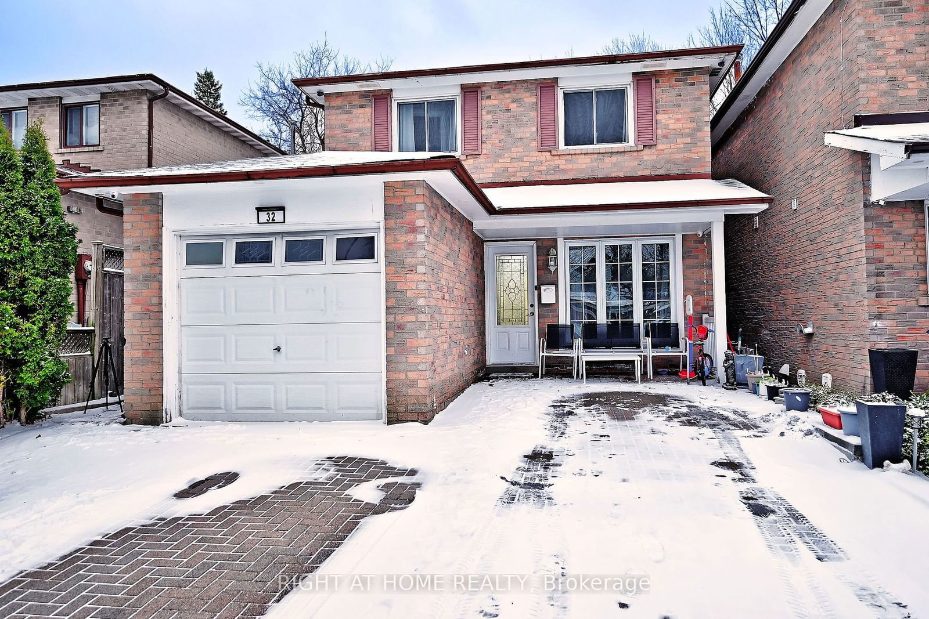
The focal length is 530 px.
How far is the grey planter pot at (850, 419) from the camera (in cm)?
462.1
